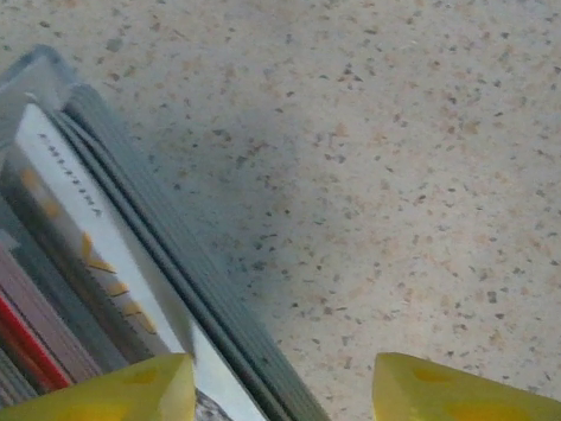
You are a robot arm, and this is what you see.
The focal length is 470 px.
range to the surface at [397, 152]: 6.2 inches.
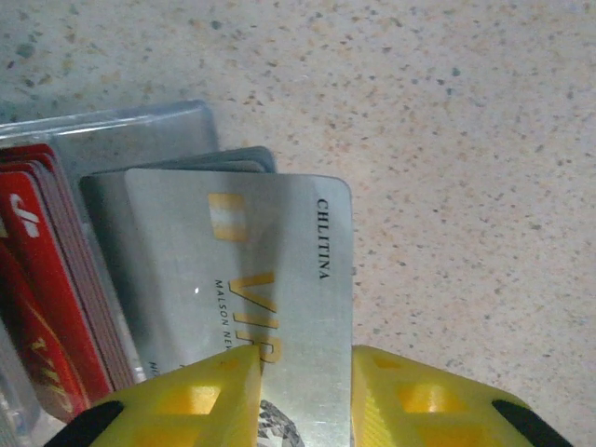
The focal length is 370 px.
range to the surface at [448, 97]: 6.8 inches.
